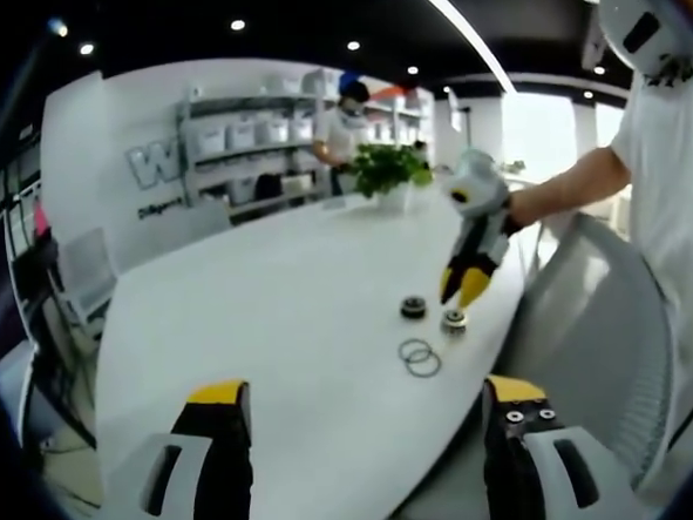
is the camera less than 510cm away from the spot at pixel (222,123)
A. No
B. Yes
B.
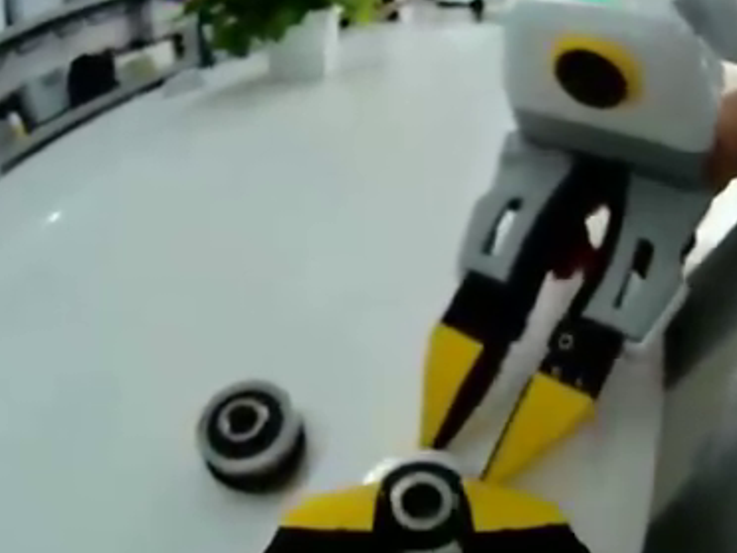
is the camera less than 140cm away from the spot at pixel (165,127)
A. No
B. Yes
B.
